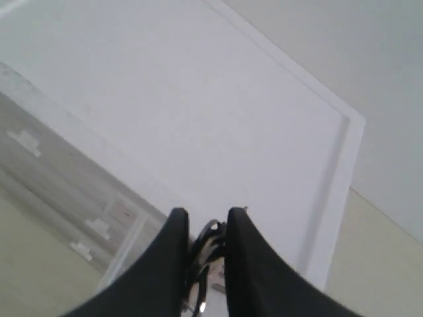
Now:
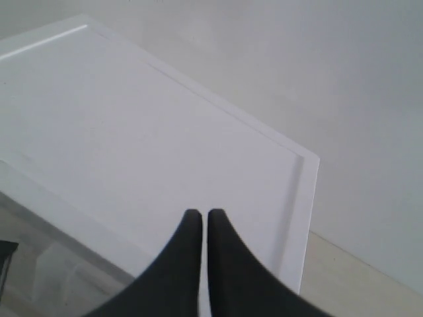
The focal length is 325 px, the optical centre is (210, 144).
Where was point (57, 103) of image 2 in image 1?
[116, 24]
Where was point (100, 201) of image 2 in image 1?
[153, 129]
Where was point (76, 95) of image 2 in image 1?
[133, 17]
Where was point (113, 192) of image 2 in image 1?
[164, 123]
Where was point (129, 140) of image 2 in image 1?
[181, 71]
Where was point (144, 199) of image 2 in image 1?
[191, 133]
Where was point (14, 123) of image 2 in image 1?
[78, 43]
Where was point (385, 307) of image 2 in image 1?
[389, 249]
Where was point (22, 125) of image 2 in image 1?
[85, 45]
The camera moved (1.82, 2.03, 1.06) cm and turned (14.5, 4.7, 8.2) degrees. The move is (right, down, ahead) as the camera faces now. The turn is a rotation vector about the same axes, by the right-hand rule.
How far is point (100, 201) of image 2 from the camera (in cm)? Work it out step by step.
In image 1: (153, 129)
Lens distortion: small
Without the rotation = (153, 129) rotated by (-14.5, -4.7, -8.2) degrees = (128, 223)
Shift in x = 128 - 100 = 28 px
Pixels from centre = 128 - 210 = -82 px
Depth = (focal length * move right - pixels from centre * move ahead) / shift = (325 * 1.82 - (-82) * 1.06) / 28 = (591.5 - (-86.92)) / 28 = 678.42 / 28 = 24.2 cm
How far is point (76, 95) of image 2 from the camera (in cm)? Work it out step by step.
In image 1: (133, 17)
Lens distortion: small
Without the rotation = (133, 17) rotated by (-14.5, -4.7, -8.2) degrees = (98, 116)
Shift in x = 98 - 76 = 22 px
Pixels from centre = 98 - 210 = -112 px
Depth = (focal length * move right - pixels from centre * move ahead) / shift = (325 * 1.82 - (-112) * 1.06) / 22 = (591.5 - (-118.72)) / 22 = 710.22 / 22 = 32.3 cm
